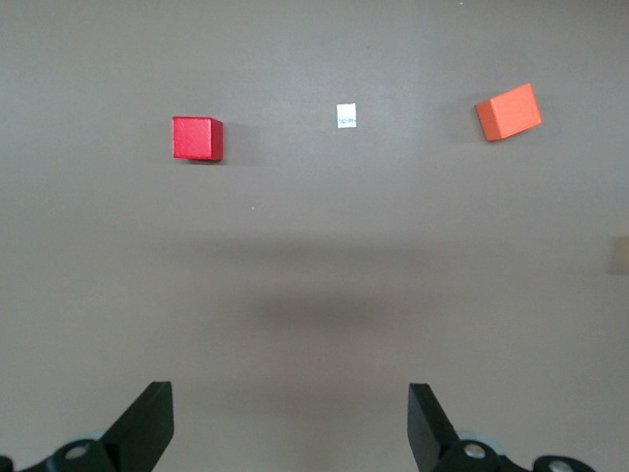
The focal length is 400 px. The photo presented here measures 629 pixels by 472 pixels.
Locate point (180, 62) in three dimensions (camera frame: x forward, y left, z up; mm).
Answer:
(509, 170, 220)

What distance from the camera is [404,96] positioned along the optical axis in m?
0.506

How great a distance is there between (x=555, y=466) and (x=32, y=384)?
2.380ft

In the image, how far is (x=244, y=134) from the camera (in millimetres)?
523

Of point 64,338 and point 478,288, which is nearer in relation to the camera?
point 478,288

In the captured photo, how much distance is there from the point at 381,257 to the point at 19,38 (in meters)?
0.545

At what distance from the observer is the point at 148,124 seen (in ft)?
1.724

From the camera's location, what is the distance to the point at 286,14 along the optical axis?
493mm

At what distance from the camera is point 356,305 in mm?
561

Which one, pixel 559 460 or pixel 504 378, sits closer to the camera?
pixel 559 460

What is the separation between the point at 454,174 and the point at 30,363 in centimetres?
67.4

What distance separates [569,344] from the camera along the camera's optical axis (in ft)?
1.838

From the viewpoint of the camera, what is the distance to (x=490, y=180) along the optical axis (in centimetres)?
52.3

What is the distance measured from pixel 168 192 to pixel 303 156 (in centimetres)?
18.8

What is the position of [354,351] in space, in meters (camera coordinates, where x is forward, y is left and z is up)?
(0.573, -0.058, -0.166)

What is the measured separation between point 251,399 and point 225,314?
137 millimetres

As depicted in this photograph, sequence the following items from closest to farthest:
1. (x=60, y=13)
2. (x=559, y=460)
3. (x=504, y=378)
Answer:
1. (x=559, y=460)
2. (x=60, y=13)
3. (x=504, y=378)

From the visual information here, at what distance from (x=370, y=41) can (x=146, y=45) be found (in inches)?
11.10

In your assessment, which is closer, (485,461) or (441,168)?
(485,461)

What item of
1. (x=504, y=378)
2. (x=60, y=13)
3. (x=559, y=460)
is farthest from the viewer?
(x=504, y=378)

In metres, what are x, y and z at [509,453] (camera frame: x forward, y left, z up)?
(0.592, -0.295, -0.329)

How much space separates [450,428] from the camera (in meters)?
0.117

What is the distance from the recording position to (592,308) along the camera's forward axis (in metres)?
0.550
